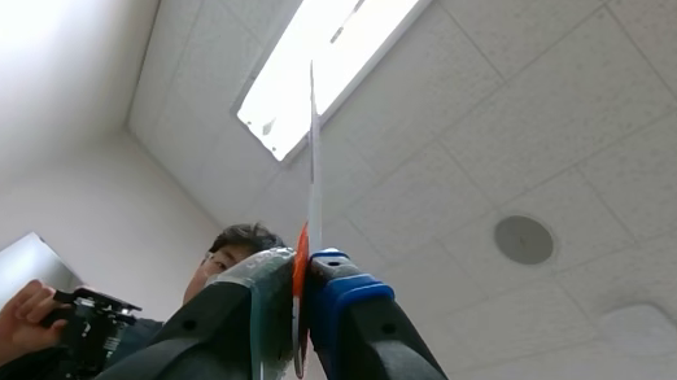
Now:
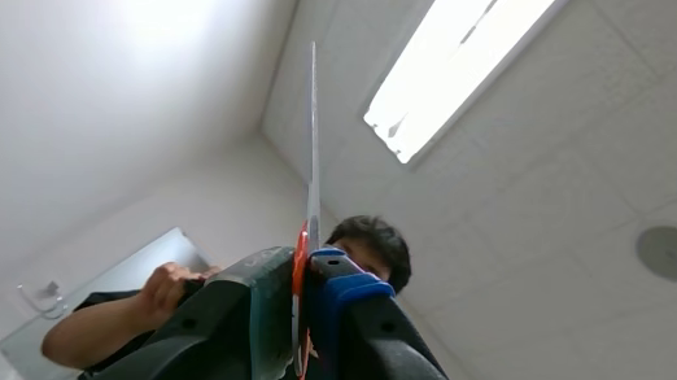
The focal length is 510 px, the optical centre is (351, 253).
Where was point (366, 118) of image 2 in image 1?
[239, 115]
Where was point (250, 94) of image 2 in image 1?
[113, 87]
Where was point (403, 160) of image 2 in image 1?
[279, 157]
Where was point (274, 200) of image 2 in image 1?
[144, 200]
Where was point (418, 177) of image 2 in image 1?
[293, 174]
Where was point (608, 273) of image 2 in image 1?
[472, 260]
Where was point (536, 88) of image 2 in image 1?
[401, 89]
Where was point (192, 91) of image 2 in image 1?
[44, 82]
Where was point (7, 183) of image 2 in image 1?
out of view
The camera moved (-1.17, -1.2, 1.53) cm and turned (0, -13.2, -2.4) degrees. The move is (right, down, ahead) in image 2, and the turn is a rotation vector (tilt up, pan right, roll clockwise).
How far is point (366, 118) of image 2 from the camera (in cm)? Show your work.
Match in image 1: (239, 115)
Lens distortion: small
Without the rotation = (239, 115) rotated by (0, 13.2, 2.4) degrees = (364, 116)
Disparity in x = 364 − 366 = -2 px, too small to triangulate
Estimated depth ≈ 194.9 cm
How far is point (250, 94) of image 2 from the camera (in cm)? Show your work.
Match in image 1: (113, 87)
Lens distortion: small
Without the rotation = (113, 87) rotated by (0, 13.2, 2.4) degrees = (251, 92)
Disparity in y = 92 − 94 = -2 px, too small to triangulate
Estimated depth ≈ 221.4 cm
